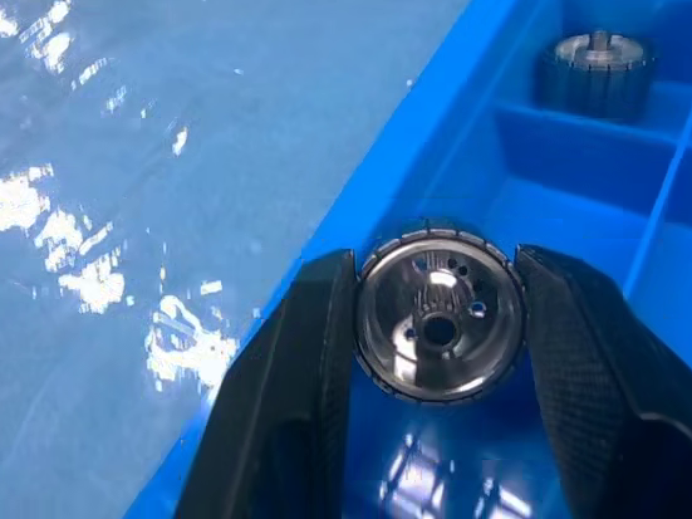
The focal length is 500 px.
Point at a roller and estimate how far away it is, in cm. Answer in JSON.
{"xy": [440, 324], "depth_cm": 9.4}
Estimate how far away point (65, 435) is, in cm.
15.5
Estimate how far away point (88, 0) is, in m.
0.351
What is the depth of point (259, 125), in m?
0.234
